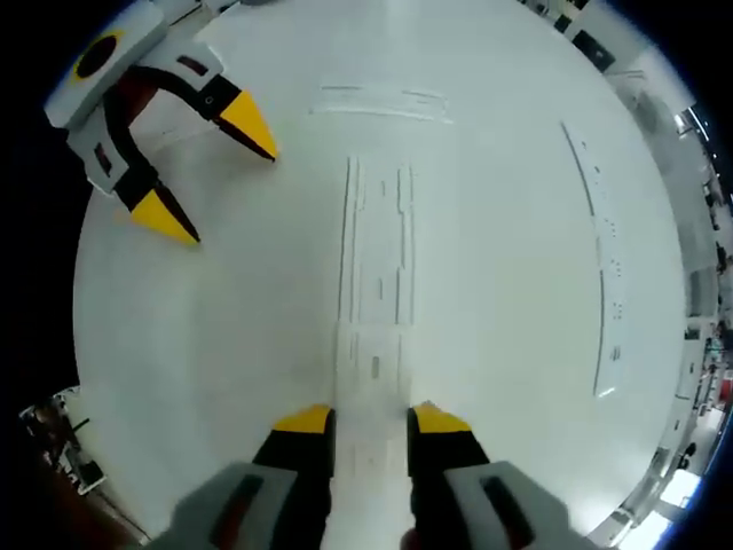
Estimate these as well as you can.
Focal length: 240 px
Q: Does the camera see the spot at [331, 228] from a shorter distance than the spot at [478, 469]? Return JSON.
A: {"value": false}
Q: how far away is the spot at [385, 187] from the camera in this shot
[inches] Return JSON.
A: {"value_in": 5.3}
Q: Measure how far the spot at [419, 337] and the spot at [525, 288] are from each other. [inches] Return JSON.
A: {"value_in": 3.2}
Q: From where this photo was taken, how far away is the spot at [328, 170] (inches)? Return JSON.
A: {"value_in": 5.3}
